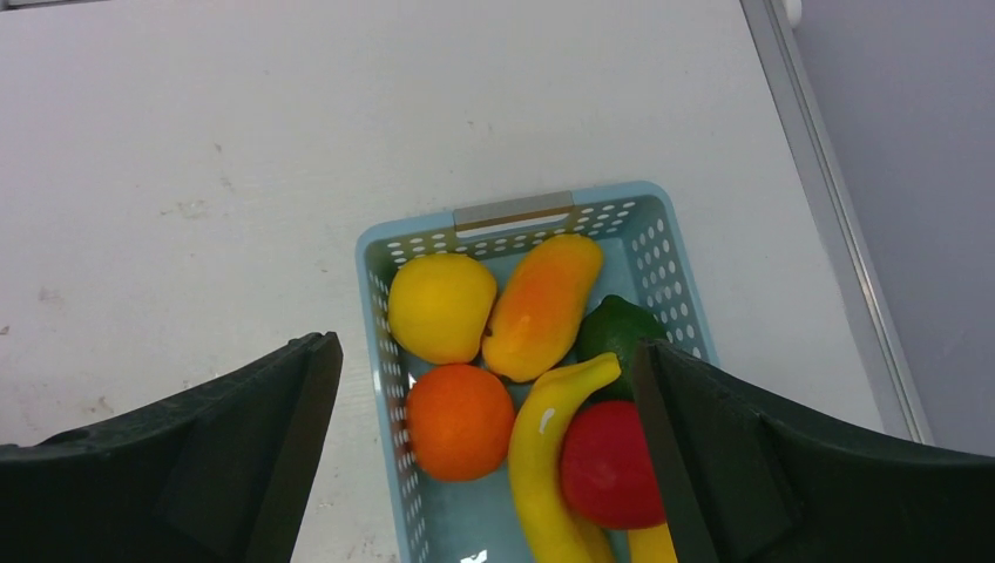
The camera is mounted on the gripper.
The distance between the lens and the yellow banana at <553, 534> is 30.4cm.
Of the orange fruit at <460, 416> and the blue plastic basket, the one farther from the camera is the blue plastic basket.
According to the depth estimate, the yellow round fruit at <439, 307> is 32.8cm from the camera.
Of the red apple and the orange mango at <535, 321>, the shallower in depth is the red apple.
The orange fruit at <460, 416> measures 6.8cm across.
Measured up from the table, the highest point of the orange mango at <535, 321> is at 5.7cm.
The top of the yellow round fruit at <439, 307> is 7.1cm above the table.
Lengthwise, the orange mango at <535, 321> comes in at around 11.2cm.
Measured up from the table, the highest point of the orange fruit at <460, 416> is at 7.3cm.
